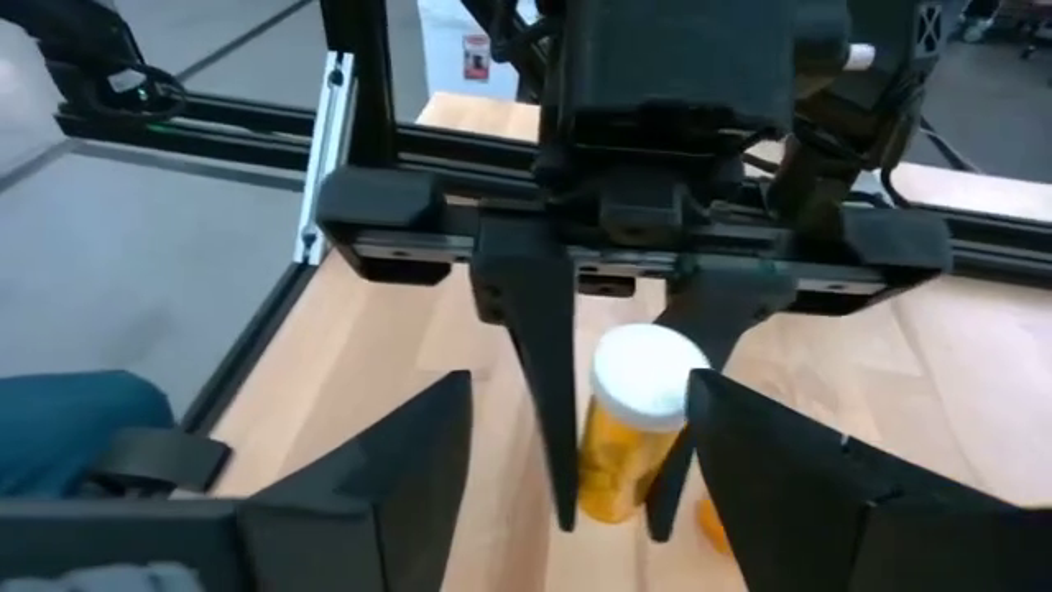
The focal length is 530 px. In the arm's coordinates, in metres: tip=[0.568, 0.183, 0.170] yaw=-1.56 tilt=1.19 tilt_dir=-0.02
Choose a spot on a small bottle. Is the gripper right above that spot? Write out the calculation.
Small bottle: pixel (645, 360)
Spot straight below the gripper: (556, 508)
Offset right in the image ≈ 0.016 m
Offset up in the image ≈ 0.013 m
Image right, in the arm's axes = (cos(yaw), sin(yaw)) = (cos(-1.56), sin(-1.56)) = (0.011, -1.000)
Image up, in the arm's axes = (-sin(yaw), cos(yaw)) = (1.000, 0.011)
Move = offset right * image right + offset up * image up = 0.016 * (0.011, -1.000) + 0.013 * (1.000, 0.011) = (0.013, -0.016) m
New position = tip + move = (0.568, 0.183) + (0.013, -0.016) = (0.581, 0.167) m
Length of the move = sqrt(0.013^2 + (-0.016)^2) = 0.021 m
Lined up (within 0.02 m)? 0.021 >= 0.02, so no
